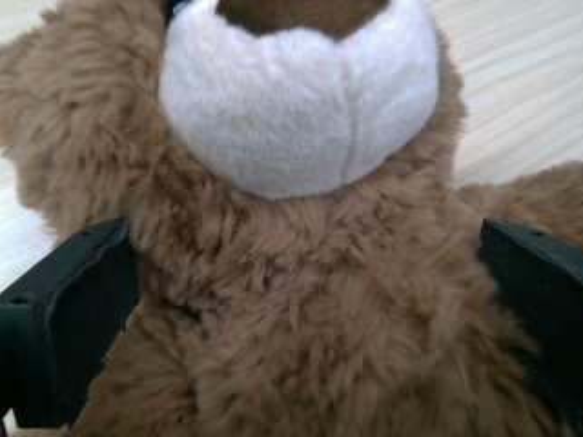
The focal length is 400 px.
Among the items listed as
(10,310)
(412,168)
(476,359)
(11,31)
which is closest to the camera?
(10,310)

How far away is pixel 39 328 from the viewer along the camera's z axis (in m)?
0.06

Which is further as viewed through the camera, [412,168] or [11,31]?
[11,31]

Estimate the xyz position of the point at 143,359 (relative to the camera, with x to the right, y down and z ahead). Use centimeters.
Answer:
(-3.9, 3.7, 10.1)

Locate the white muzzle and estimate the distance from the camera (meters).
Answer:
(301, 110), 0.087 meters

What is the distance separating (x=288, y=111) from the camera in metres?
0.09

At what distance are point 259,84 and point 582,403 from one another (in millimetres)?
85

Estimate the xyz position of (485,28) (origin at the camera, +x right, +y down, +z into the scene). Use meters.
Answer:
(0.115, -0.114, 0.242)

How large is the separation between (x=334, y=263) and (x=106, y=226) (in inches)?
2.21

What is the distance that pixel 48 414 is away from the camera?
0.207 ft

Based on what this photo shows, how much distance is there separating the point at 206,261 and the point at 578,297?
0.08 meters

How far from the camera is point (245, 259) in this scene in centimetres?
10.2

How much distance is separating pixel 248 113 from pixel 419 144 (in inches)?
2.07

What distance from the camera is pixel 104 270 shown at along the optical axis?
0.265 ft

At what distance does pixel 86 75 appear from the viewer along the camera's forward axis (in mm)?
98

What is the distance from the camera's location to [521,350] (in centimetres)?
8.8

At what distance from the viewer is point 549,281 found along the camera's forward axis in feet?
0.26

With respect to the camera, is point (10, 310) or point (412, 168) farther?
point (412, 168)
